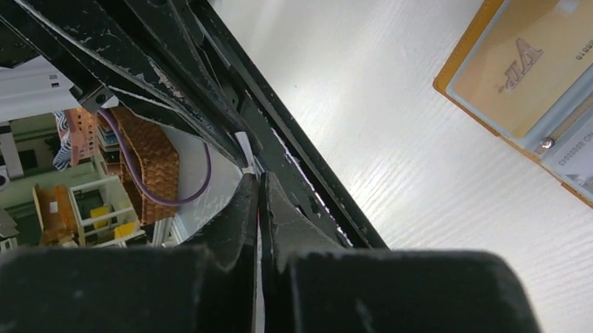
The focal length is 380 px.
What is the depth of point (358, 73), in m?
0.34
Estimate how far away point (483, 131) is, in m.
0.26
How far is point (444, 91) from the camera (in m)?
0.27
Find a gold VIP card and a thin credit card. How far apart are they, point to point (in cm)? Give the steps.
Gold VIP card: at (538, 71), depth ≈ 21.5 cm
Thin credit card: at (559, 22), depth ≈ 20.2 cm
Offset in the image plane ≈ 2.5 cm
Depth offset = 21.5 − 20.2 = 1.3 cm
Distance = √(offset in the image plane² + depth offset²) = √(2.5² + 1.3²) = 2.8 cm
